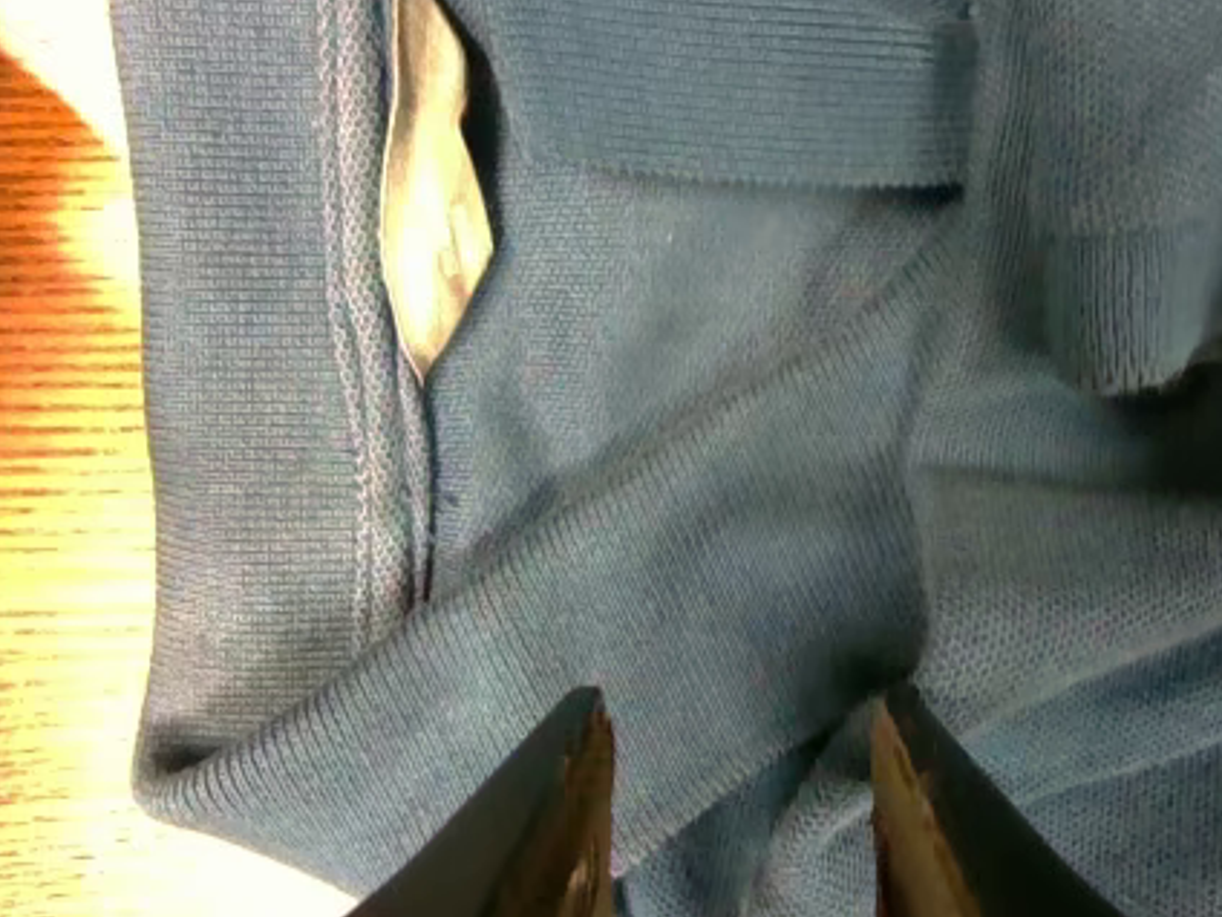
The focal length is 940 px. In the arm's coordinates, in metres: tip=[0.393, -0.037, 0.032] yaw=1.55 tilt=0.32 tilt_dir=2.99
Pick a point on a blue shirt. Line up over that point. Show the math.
Blue shirt: at (690, 459)
Where the gripper would land: (735, 615)
Gap right in the picture: about -0.006 m
Gap up in the picture: about 0.022 m
Picture right, in the arm's axes = (cos(yaw), sin(yaw)) = (cos(1.55), sin(1.55)) = (0.021, 1.000)
Picture up, in the arm's axes = (-sin(yaw), cos(yaw)) = (-1.000, 0.021)
Move = gap right * picture right + gap up * picture up = -0.006 * (0.021, 1.000) + 0.022 * (-1.000, 0.021) = (-0.022, -0.006) m
New position = tip + move = (0.393, -0.037) + (-0.022, -0.006) = (0.371, -0.043) m
Distance to move = sqrt((-0.022)^2 + (-0.006)^2) = 0.023 m
Lined up to begin with (within 0.02 m)? 0.023 >= 0.02, so no
